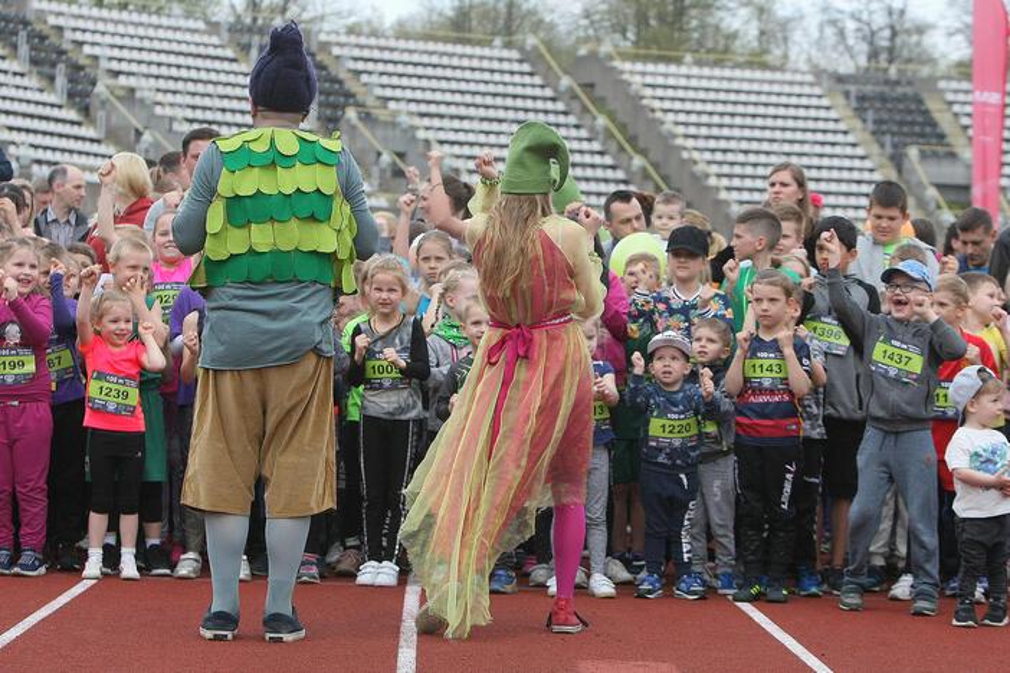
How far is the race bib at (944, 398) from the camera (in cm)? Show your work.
Edge pixels: (945, 381), (944, 419)
True span ~ 21.6 cm
Apparent span = sqrt((945 - 944)**2 + (419 - 381)**2) = 38 px
Focal length ~ 1660 px
Distance = focal length * true span / apparent span = 1660 * 21.6 / 38 = 943.6 cm
